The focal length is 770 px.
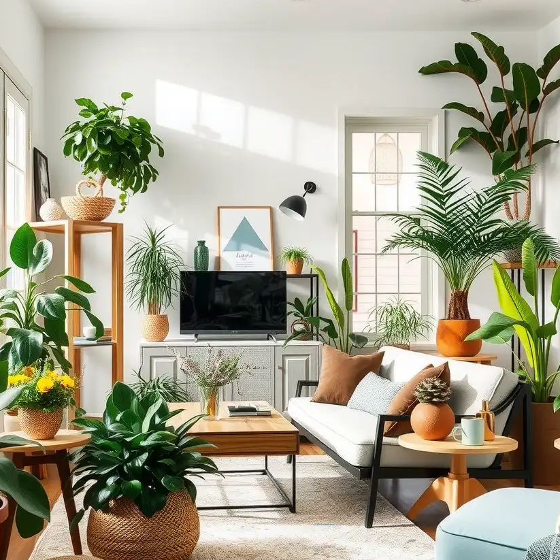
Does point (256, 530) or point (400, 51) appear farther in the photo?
point (400, 51)

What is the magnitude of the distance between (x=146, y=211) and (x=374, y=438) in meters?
2.97

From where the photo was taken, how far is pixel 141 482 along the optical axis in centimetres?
299

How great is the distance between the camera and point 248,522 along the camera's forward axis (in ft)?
12.4

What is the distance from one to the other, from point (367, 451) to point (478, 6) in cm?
344

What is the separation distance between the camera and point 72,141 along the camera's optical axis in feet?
17.8

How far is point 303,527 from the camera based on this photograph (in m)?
3.71

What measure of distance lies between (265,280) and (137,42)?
211 cm

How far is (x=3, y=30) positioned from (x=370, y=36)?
285cm

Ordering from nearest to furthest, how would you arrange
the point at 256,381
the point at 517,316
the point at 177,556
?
the point at 177,556, the point at 517,316, the point at 256,381

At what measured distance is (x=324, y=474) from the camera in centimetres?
480

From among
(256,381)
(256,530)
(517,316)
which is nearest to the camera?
(256,530)

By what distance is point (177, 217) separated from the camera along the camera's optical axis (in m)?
6.03

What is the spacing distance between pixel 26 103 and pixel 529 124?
3554mm

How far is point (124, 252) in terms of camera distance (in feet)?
19.7

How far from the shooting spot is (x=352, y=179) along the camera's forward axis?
20.6ft

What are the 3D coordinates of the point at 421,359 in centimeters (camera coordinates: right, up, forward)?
(83, -46, 451)

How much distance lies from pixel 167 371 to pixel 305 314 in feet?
3.73

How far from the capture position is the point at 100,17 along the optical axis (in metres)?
5.71

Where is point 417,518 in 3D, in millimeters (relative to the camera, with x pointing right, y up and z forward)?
(702, -1219, 3943)

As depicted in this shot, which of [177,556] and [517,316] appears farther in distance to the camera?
[517,316]

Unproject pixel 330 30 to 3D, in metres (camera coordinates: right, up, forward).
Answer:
(0.40, 1.97, 6.09)

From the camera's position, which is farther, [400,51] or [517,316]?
[400,51]
